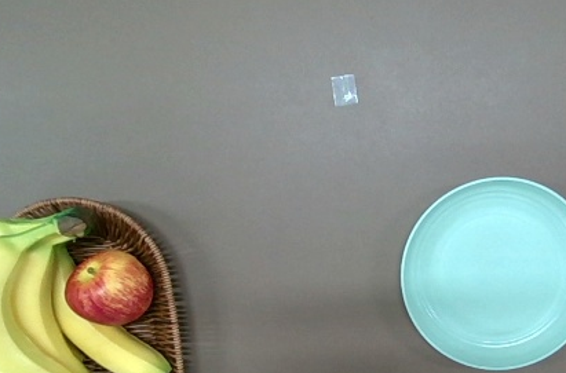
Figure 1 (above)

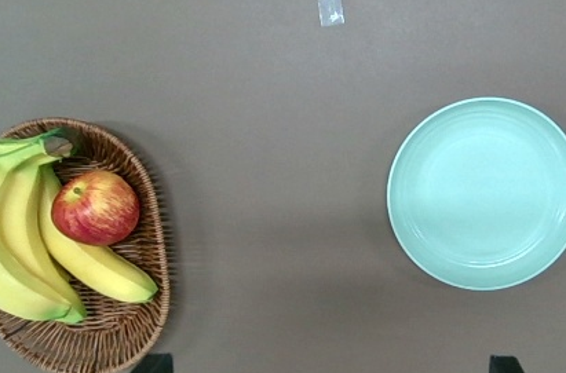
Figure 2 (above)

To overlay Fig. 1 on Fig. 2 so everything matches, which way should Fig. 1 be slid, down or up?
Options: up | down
up
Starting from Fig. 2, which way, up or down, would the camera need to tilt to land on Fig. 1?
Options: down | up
up
